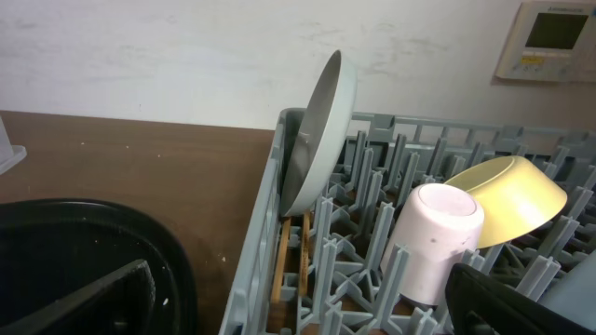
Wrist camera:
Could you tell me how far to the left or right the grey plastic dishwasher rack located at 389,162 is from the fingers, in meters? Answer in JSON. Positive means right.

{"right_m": 0.145}

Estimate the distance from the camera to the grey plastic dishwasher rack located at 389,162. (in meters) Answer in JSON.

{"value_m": 0.472}

